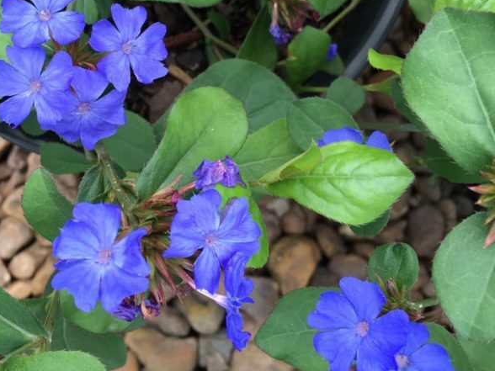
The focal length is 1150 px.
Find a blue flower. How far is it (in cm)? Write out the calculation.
Position in the image: (99, 258)
Edge pixels: (82, 203), (114, 311)
Size in the image = sqrt((114 - 82)^2 + (311 - 203)^2) = 113 px
Physical size ≈ 2.5 cm
Distance from the camera = focal length * physical size / size in the image = 1150 * 2.5 / 113 = 25.4 cm
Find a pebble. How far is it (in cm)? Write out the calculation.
Position in the image: (163, 352)
Edge pixels: (125, 336), (194, 365)
Size in the image = sqrt((194 - 125)^2 + (365 - 336)^2) = 75 px
Physical size ≈ 2.6 cm
Distance from the camera = focal length * physical size / size in the image = 1150 * 2.6 / 75 = 39.9 cm
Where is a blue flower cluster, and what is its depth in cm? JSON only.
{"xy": [63, 76], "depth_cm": 27.3}
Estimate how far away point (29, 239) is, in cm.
43.0
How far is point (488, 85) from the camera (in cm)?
27.0
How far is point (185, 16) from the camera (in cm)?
40.8
